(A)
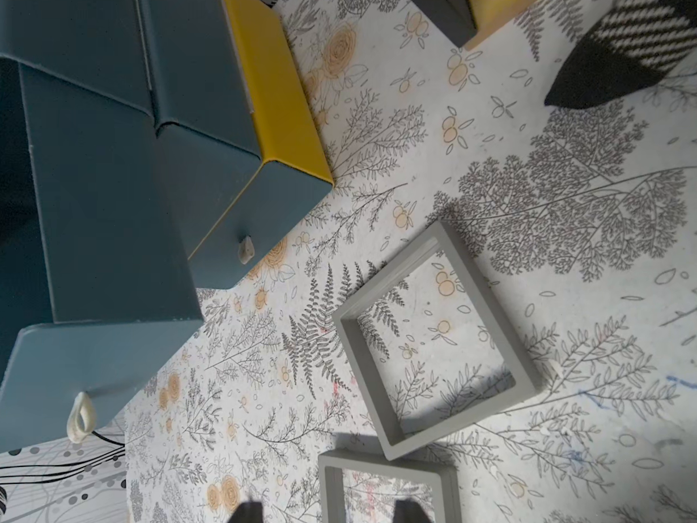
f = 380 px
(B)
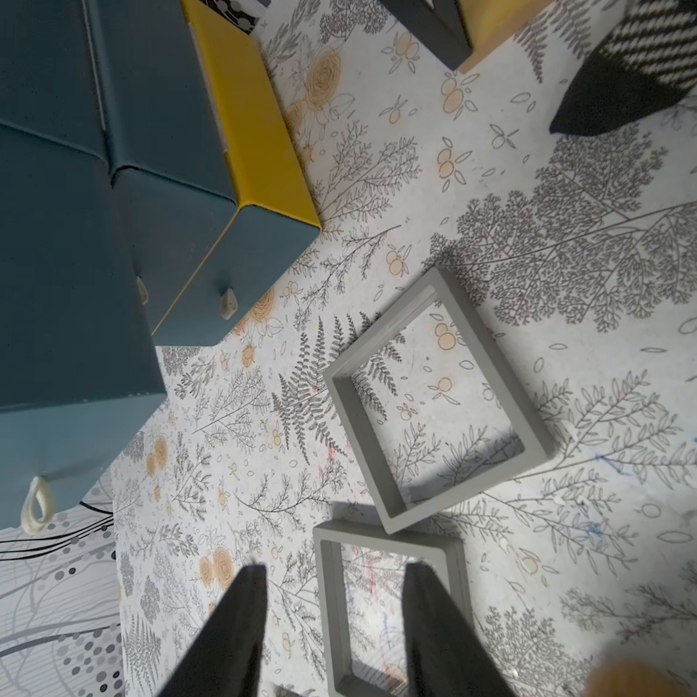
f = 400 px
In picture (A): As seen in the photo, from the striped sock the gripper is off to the left.
